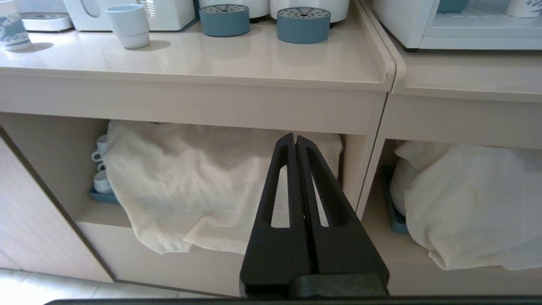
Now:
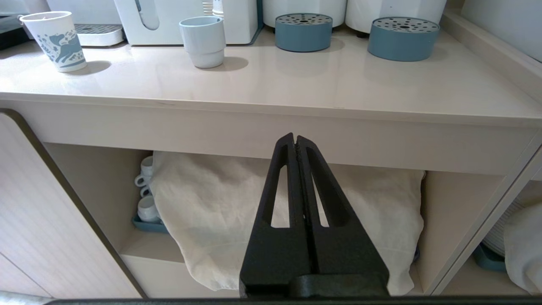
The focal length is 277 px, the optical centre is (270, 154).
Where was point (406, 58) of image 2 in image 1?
[302, 41]
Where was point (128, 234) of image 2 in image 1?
[85, 204]
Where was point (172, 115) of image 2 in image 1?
[94, 84]
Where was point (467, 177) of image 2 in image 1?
[356, 143]
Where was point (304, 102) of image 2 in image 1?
[197, 72]
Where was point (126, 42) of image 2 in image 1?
[74, 28]
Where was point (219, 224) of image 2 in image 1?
[163, 193]
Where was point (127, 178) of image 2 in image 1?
[83, 152]
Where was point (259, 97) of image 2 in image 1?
[164, 69]
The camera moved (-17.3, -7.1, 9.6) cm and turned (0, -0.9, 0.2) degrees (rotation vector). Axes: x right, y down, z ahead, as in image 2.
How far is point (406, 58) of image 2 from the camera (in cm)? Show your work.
Same point in image 1: (302, 41)
Lens distortion: small
Corrected for the turn = (302, 41) rotated by (0, 0.9, -0.2) degrees = (306, 41)
Disparity in x = 306 - 406 = -100 px
Pixels from centre = 306 - 270 = 36 px
Depth = (focal length * move right - pixels from centre * move ahead) / disparity = (277 * (-17.3) - 36 * 9.6) / (-100) = (-4792.1 - 345.6) / (-100) = -5137.7 / (-100) = 51.4 cm
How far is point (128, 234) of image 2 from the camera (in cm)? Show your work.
Same point in image 1: (85, 204)
Lens distortion: small
Corrected for the turn = (85, 204) rotated by (0, 0.9, -0.2) degrees = (91, 204)
Disparity in x = 91 - 128 = -37 px
Pixels from centre = 91 - 270 = -179 px
Depth = (focal length * move right - pixels from centre * move ahead) / disparity = (277 * (-17.3) - (-179) * 9.6) / (-37) = (-4792.1 - (-1718.4)) / (-37) = -3073.7 / (-37) = 83.1 cm
